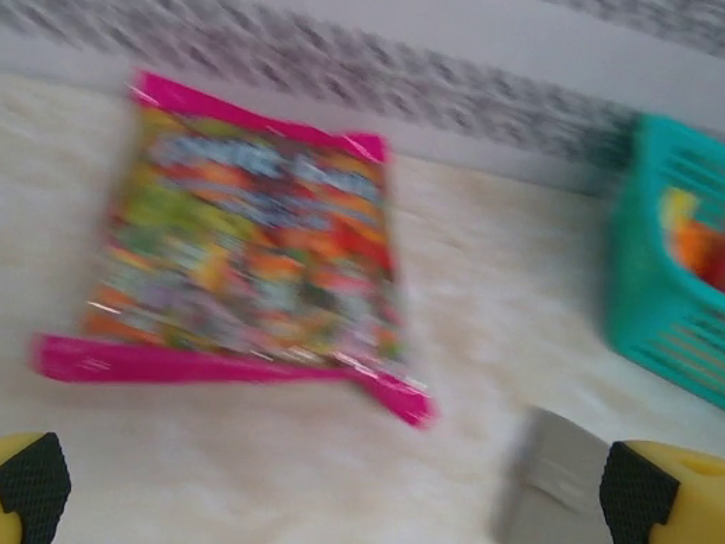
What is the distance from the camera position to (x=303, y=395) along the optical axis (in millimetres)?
327

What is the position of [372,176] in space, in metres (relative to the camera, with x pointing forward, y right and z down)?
(0.421, 0.008, -0.073)

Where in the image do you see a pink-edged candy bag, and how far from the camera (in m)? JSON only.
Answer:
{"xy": [248, 253], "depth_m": 0.323}

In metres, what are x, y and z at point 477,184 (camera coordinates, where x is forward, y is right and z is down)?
(0.549, 0.113, -0.086)

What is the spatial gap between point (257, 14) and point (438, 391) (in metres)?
0.31

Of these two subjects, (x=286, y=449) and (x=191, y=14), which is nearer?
(x=286, y=449)

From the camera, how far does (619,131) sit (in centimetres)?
55.3

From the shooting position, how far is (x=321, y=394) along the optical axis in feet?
1.09

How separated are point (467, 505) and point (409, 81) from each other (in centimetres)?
34.2

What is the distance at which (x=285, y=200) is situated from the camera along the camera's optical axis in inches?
13.86

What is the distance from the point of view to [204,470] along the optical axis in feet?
0.91

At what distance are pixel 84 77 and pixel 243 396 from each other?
307mm

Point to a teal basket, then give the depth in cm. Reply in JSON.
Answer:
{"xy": [675, 329], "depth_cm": 39.7}

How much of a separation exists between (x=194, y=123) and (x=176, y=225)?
10.7 cm

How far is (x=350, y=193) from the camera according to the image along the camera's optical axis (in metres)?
0.38

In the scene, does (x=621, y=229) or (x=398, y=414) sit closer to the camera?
(x=398, y=414)

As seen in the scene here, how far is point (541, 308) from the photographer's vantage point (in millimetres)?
455

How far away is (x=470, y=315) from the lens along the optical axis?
421mm

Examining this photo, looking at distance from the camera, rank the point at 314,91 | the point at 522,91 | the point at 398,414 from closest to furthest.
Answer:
the point at 398,414 → the point at 314,91 → the point at 522,91
